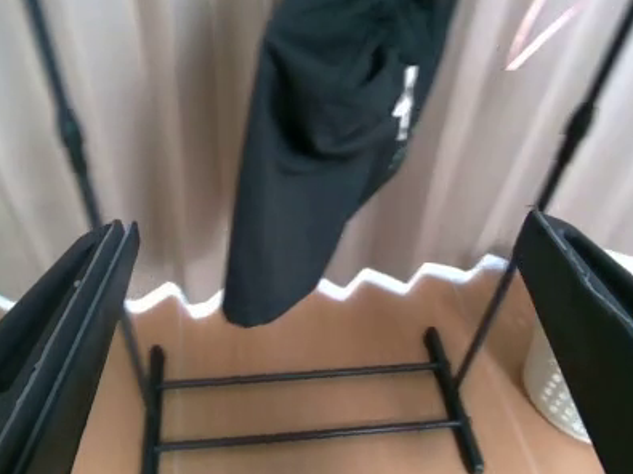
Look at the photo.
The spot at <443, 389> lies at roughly 132 cm from the camera.
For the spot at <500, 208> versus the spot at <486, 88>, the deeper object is the spot at <500, 208>.
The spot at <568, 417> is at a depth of 121 cm.
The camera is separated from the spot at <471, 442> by 120 cm.
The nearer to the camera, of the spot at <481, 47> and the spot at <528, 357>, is the spot at <481, 47>.
